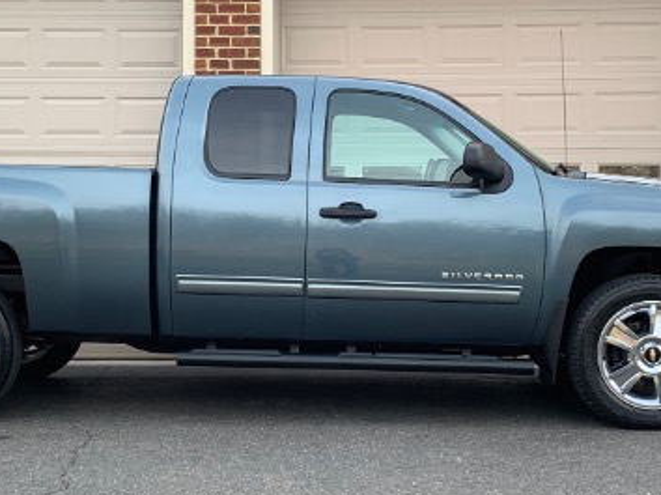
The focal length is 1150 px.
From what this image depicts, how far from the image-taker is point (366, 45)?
378 inches

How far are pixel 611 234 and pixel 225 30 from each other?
4.11 metres

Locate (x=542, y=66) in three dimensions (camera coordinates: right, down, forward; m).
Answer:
(1.74, -1.49, 9.60)

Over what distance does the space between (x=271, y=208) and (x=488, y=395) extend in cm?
219

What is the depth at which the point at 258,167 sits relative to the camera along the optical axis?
6269 mm

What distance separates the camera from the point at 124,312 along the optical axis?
244 inches

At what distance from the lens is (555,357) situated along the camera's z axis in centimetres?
622

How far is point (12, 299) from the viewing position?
6.47m

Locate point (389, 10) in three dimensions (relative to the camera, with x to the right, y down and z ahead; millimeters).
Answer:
(487, -1969, 9605)

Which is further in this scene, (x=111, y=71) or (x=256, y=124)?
(x=111, y=71)

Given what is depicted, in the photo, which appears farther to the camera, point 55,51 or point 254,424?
point 55,51

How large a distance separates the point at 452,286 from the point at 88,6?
480cm

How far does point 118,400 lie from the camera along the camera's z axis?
7080mm

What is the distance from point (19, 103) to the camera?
9.42 meters

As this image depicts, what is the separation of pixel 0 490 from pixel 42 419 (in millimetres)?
1640

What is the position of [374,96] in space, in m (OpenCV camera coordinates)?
(0.24, -0.84, 6.44)

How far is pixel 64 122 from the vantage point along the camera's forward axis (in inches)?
371

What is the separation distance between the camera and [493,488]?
496 cm

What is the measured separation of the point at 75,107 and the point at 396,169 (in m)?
4.03

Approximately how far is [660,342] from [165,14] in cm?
517
